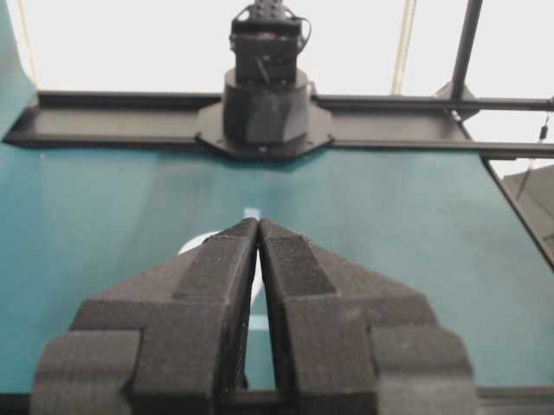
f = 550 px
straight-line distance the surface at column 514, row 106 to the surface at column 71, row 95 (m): 0.753
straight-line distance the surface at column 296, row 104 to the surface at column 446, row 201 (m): 0.233
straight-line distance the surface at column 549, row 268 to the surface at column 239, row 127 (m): 0.419
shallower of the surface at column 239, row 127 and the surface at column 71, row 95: surface at column 239, row 127
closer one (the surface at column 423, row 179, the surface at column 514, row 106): surface at column 423, row 179
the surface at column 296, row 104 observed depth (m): 0.745
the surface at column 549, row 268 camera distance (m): 0.573
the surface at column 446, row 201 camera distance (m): 0.686
